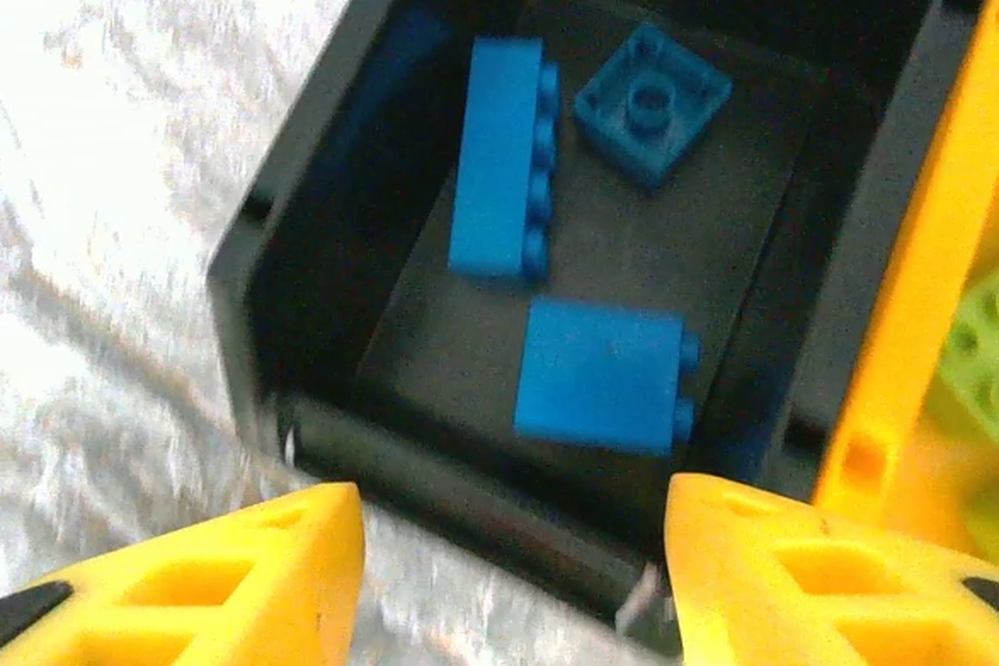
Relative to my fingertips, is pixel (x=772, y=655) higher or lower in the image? Lower.
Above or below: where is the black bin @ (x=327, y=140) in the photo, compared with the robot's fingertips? Above.
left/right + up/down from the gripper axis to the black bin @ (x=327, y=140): Left by 0.039 metres, up by 0.035 metres.
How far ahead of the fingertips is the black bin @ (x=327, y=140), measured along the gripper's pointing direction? 0.068 metres.
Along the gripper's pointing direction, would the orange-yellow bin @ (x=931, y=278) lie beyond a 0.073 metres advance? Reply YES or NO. NO.
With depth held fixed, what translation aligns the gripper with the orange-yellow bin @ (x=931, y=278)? Right by 0.073 metres, up by 0.020 metres.
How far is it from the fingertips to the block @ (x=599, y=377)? 0.073 metres.
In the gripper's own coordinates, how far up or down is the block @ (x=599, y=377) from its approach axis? Down by 0.024 metres.
